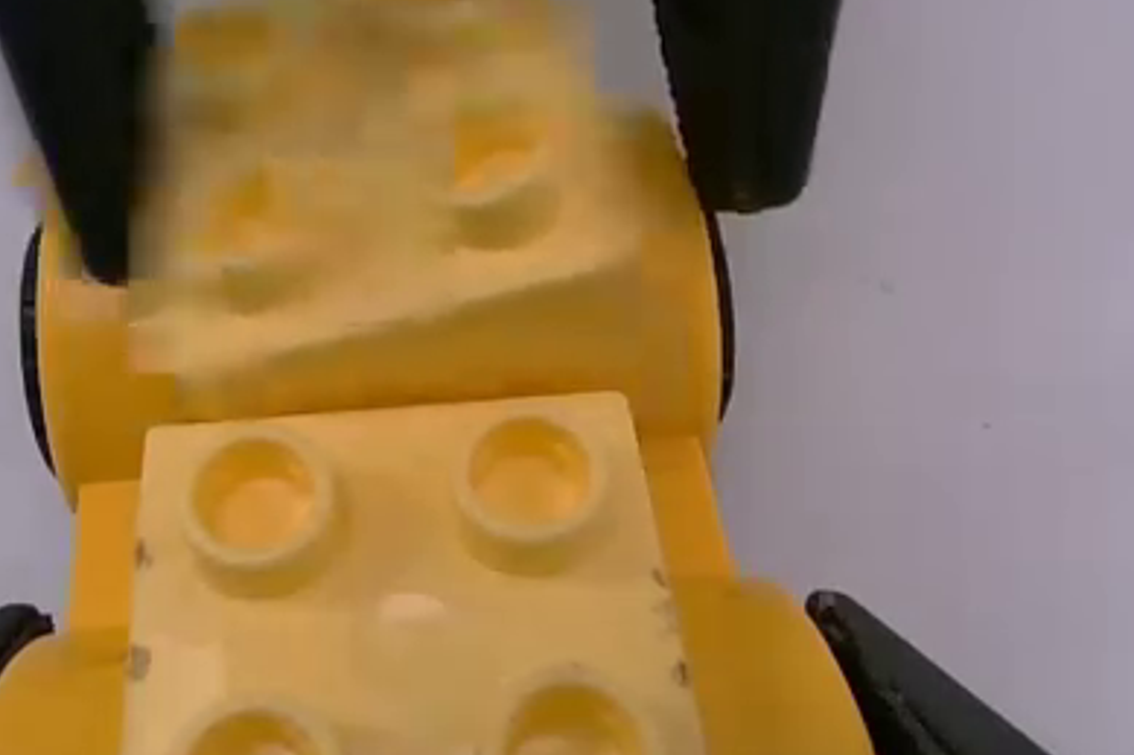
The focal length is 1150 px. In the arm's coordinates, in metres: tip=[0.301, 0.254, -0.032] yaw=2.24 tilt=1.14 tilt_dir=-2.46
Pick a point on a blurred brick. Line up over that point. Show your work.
Blurred brick: pixel (383, 158)
Going straight down, the gripper lands at: (420, 665)
Gap right in the picture ≈ -0.001 m
Gap up in the picture ≈ 0.023 m
Picture right, in the arm's axes = (cos(yaw), sin(yaw)) = (cos(2.24), sin(2.24)) = (-0.620, 0.784)
Picture up, in the arm's axes = (-sin(yaw), cos(yaw)) = (-0.784, -0.620)
Move = gap right * picture right + gap up * picture up = -0.001 * (-0.620, 0.784) + 0.023 * (-0.784, -0.620) = (-0.017, -0.015) m
Goal = tip + move = (0.301, 0.254) + (-0.017, -0.015) = (0.284, 0.239) m
Length of the move = sqrt((-0.017)^2 + (-0.015)^2) = 0.023 m
Lined up before the move (within 0.02 m)? 0.023 >= 0.02, so no
